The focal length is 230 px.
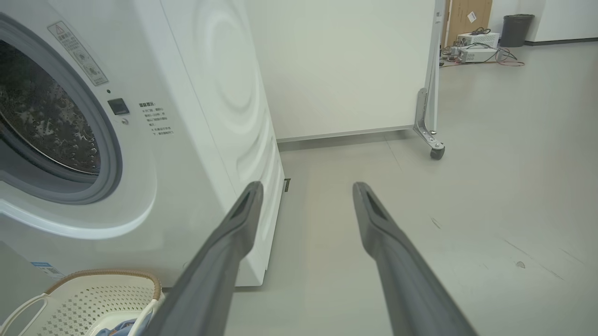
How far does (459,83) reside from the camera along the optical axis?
1.719 m

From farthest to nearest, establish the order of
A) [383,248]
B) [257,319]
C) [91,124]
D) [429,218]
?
[429,218] > [257,319] > [91,124] > [383,248]

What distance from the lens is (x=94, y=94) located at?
308 millimetres

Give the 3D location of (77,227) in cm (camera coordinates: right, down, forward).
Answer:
(-47.5, 9.0, 48.0)

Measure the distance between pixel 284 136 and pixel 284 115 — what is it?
0.353ft

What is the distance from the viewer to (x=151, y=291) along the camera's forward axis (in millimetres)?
513

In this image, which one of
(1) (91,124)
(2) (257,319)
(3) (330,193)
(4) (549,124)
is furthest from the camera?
(4) (549,124)

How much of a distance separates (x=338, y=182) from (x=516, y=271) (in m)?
0.586

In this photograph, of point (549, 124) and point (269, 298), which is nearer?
point (269, 298)

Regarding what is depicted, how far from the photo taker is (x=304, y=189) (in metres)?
0.933

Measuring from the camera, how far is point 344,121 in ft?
3.581

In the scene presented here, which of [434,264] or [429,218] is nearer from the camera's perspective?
[434,264]

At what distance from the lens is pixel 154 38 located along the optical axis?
0.267 meters

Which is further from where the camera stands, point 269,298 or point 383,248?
point 269,298

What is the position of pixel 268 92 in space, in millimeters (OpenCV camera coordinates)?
(-131, -427, 1036)

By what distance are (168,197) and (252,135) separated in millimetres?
270

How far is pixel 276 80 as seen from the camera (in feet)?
3.283

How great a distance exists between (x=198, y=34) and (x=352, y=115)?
83.1 cm

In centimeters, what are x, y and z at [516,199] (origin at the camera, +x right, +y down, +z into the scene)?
(67.6, 4.0, 68.1)

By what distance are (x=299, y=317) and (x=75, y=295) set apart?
53.6 centimetres

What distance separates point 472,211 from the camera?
2.212 feet

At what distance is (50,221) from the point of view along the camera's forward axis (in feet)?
1.527
